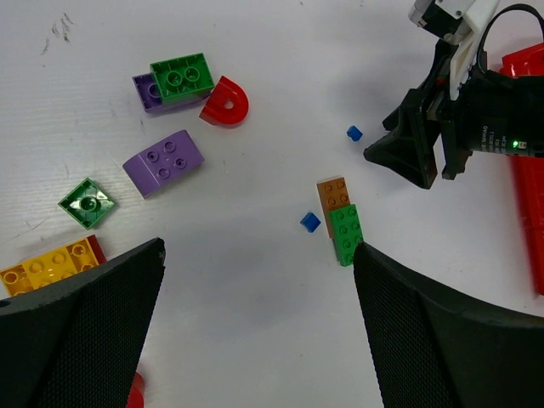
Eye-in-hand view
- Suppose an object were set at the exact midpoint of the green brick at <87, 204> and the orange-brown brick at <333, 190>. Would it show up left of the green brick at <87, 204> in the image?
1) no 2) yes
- 1) no
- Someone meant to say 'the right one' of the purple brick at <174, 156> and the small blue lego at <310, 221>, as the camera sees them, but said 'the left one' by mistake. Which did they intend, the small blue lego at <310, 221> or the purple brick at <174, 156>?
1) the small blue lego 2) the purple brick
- 1) the small blue lego
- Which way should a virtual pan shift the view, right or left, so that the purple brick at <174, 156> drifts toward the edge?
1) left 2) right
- 2) right
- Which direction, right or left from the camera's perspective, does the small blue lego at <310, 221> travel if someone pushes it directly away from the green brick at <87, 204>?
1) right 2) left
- 1) right
